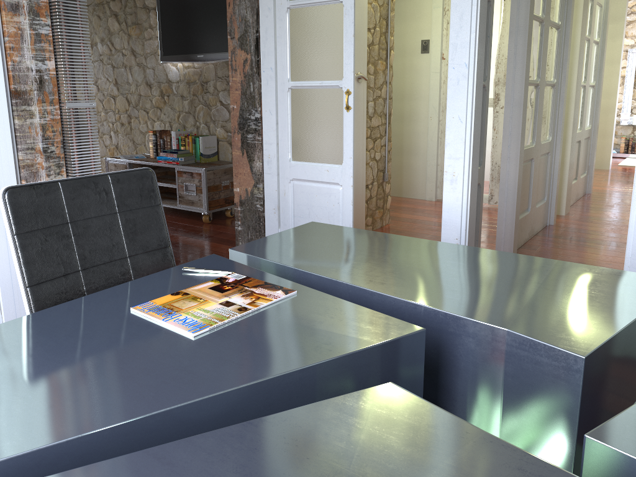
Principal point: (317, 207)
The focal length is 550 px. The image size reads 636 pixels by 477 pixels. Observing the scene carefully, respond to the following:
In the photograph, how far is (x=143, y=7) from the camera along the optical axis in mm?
5522

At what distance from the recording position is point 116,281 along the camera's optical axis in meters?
1.45

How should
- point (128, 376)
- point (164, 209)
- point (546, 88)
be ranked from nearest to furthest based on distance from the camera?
point (128, 376)
point (546, 88)
point (164, 209)

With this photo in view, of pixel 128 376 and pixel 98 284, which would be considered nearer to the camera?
pixel 128 376

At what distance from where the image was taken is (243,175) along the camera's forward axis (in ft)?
11.3

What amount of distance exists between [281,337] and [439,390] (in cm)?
41

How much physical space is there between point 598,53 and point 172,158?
4.47 m

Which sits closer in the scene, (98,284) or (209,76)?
(98,284)

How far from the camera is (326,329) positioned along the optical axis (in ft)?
3.62

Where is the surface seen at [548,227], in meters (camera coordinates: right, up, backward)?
(1.94, -0.16, -4.63)

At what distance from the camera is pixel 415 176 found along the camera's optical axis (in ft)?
19.2

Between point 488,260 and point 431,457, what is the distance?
91 cm

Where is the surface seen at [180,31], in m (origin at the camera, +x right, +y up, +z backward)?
(-1.26, 1.62, -5.05)

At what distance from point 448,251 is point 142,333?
36.4 inches

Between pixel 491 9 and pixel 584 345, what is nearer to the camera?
pixel 584 345

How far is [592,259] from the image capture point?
12.2ft

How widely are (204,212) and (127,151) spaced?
1.89 metres

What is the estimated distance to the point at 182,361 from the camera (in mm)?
977

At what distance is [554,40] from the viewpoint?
170 inches

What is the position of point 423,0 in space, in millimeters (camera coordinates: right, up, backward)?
(1053, 2057, -5470)

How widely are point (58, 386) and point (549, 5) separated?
4.07m

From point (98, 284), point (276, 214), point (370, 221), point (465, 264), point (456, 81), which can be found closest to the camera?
point (98, 284)

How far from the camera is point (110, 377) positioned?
3.02 ft
